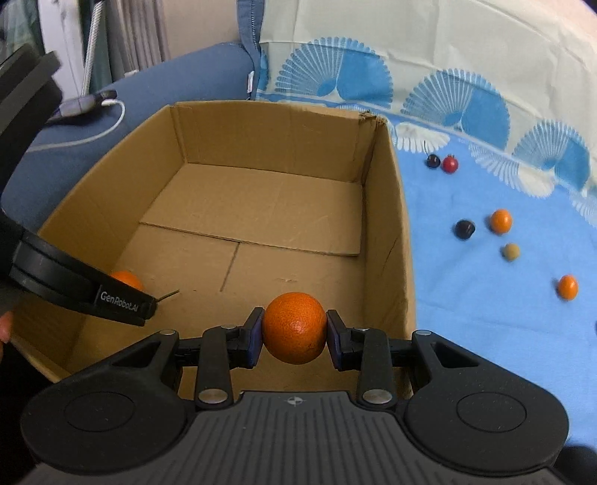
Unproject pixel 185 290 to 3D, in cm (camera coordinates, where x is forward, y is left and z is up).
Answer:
(25.8, 10.8, -3.9)

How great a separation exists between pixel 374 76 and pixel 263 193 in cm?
41.6

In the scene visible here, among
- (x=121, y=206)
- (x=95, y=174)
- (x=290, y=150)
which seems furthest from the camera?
(x=290, y=150)

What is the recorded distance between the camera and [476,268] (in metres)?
0.31

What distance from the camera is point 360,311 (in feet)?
0.80

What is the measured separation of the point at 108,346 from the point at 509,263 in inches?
19.56

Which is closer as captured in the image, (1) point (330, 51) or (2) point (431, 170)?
(2) point (431, 170)

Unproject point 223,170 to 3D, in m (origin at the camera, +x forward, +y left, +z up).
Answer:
(0.379, 0.103, 0.114)

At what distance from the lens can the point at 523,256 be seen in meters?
0.32

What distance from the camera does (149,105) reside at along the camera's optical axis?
32.5 centimetres

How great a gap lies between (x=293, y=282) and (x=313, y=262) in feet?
0.10

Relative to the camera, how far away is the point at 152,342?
0.08 meters

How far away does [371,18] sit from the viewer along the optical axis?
43.5 cm

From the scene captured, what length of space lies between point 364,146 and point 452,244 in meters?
0.17

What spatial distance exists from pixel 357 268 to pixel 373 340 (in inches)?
7.56

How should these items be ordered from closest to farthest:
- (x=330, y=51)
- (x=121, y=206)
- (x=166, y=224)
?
(x=121, y=206) < (x=166, y=224) < (x=330, y=51)

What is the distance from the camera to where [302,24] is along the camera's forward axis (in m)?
0.48

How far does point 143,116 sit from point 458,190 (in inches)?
19.87

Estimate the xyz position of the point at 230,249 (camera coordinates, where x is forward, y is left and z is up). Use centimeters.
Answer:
(29.3, 6.9, 0.0)

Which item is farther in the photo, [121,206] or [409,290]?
[121,206]

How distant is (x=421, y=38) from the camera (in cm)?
42.7

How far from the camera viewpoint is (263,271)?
275 mm

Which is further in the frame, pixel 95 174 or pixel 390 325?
pixel 95 174
